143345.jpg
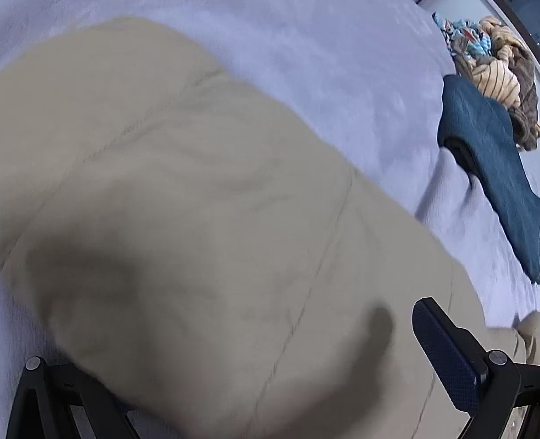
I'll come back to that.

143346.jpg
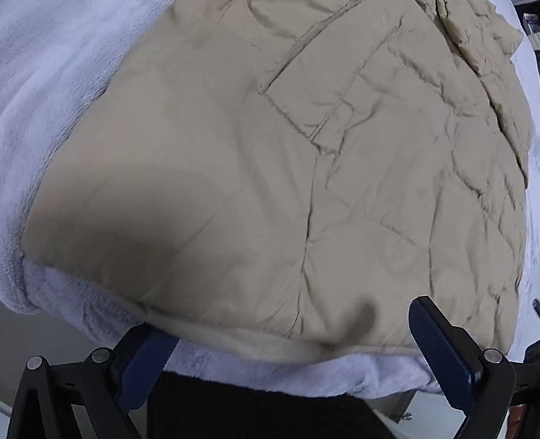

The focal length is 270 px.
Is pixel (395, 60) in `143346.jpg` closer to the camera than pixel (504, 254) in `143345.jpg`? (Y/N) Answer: Y
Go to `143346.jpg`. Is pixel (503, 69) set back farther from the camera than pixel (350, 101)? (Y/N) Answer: Y
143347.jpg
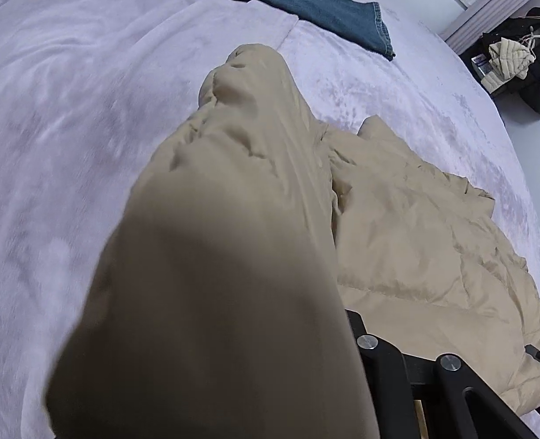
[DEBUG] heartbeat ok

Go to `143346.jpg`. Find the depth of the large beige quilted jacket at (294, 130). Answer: approx. 12.9 centimetres
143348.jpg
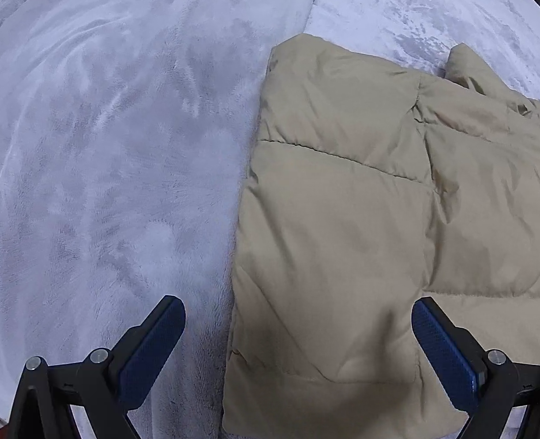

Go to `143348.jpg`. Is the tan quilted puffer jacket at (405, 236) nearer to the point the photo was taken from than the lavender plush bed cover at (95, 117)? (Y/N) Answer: Y
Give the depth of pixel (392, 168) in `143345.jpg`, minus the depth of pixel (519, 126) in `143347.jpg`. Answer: -104.3 centimetres
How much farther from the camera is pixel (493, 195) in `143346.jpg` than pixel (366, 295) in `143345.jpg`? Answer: 12.2 centimetres
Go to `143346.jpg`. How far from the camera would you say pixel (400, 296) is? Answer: approx. 14.6 centimetres
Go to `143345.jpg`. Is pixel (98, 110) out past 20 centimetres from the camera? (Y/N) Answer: N
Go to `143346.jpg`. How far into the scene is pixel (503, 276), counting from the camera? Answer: approx. 26.1 centimetres
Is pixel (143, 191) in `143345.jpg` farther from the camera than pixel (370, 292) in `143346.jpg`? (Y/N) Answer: N
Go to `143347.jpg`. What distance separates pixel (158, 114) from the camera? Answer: approx. 23.5 centimetres
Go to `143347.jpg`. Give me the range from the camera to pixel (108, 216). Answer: approx. 18.8 centimetres
